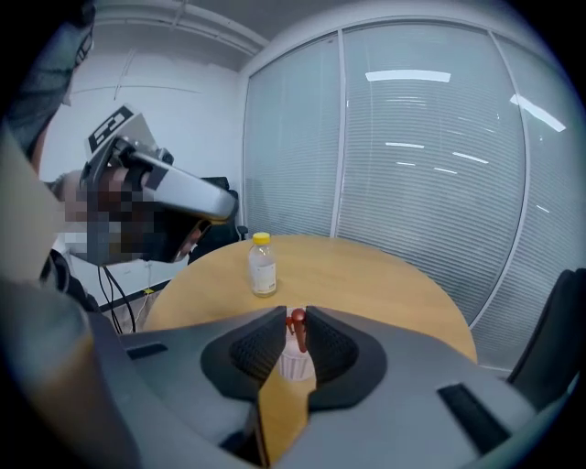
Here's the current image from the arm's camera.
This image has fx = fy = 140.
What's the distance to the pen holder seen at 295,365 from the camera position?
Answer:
about 5.5 inches
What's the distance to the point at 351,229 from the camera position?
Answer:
about 33.2 inches
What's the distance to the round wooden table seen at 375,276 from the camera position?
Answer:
about 18.9 inches
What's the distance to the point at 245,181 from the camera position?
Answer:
about 56.4 inches
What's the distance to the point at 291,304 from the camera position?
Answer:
about 13.6 inches
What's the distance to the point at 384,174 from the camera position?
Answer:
about 25.4 inches
